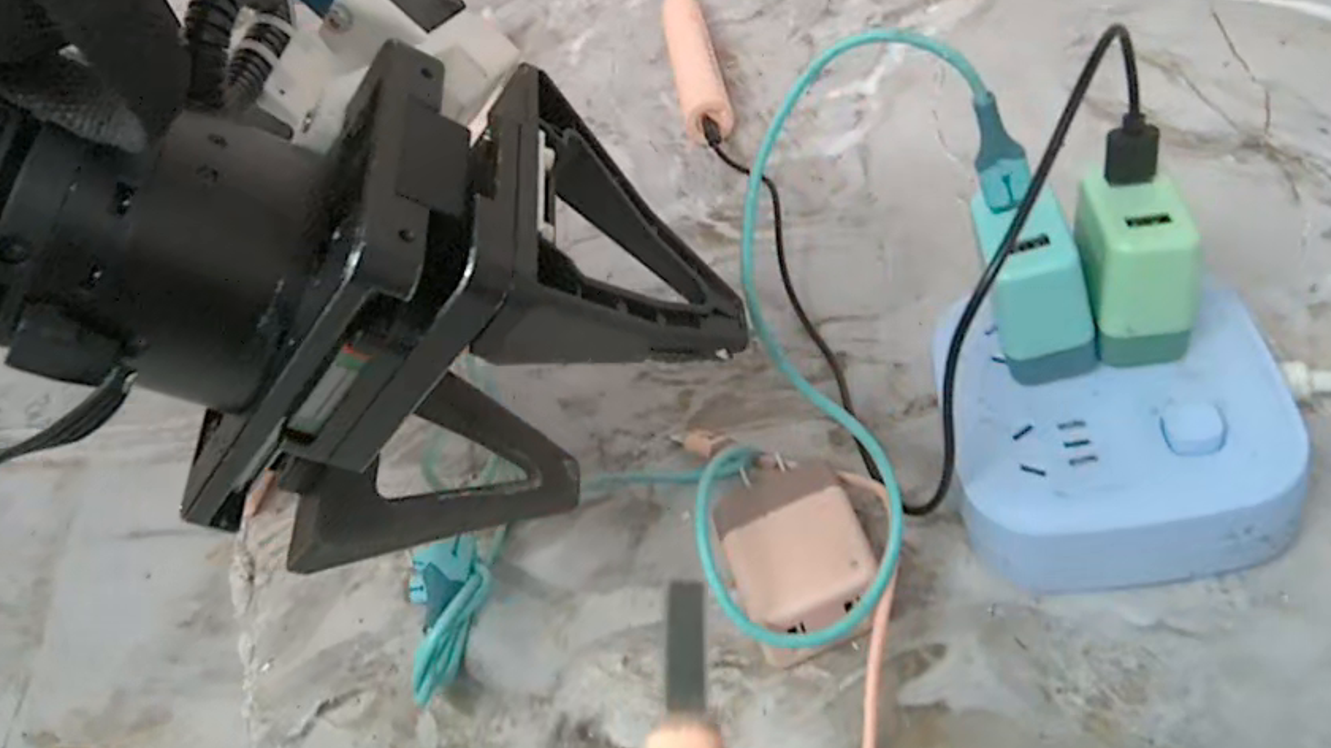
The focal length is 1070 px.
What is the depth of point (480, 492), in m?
0.282
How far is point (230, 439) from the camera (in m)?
0.230
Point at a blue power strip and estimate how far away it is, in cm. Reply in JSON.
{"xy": [1136, 474], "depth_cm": 29.8}
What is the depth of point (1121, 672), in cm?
29.0
